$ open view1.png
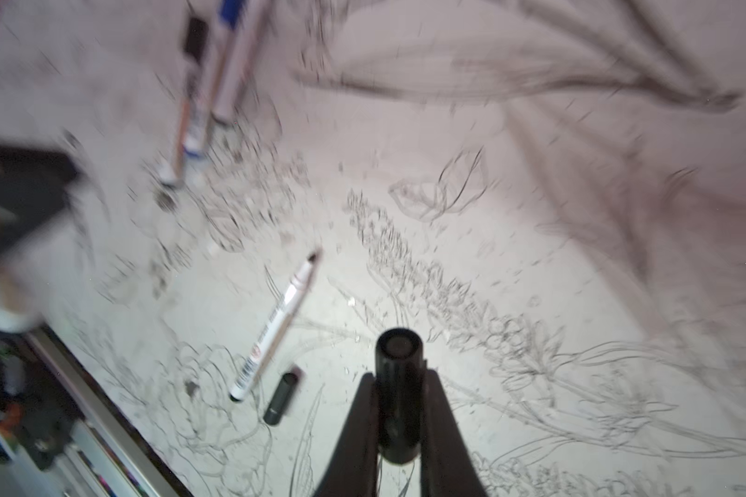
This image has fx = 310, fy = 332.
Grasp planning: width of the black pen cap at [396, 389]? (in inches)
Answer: 0.5
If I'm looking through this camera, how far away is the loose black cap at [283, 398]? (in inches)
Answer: 9.1
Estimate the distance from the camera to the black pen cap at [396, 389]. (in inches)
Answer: 3.2
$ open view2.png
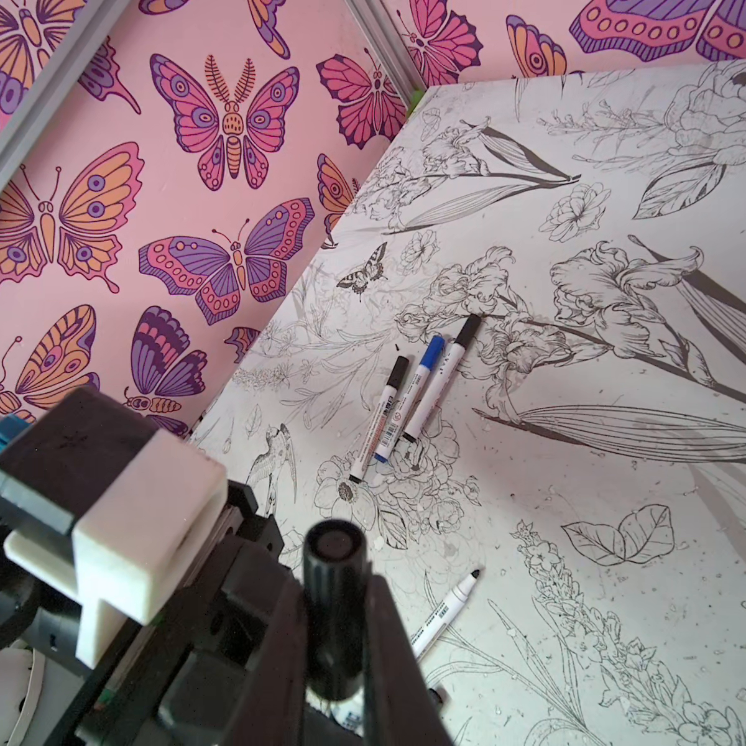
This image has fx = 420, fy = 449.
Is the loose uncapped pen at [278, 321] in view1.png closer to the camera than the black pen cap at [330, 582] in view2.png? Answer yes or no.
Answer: no
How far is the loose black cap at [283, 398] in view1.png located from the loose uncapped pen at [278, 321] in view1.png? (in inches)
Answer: 2.1
